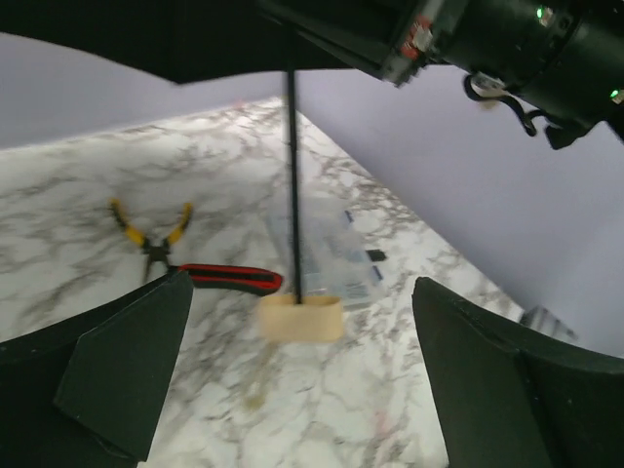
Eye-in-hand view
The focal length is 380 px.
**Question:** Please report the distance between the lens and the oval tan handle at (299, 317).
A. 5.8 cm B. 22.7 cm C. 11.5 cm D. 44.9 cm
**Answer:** B

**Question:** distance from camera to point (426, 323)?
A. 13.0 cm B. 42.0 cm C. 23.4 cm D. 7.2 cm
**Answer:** A

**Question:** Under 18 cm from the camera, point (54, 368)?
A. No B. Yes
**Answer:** B

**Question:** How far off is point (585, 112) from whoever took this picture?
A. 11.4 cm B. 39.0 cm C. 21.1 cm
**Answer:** C

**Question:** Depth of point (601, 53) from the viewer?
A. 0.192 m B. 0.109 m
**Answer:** A

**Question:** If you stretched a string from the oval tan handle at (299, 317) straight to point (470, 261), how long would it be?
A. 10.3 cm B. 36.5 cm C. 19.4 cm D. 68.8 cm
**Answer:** D

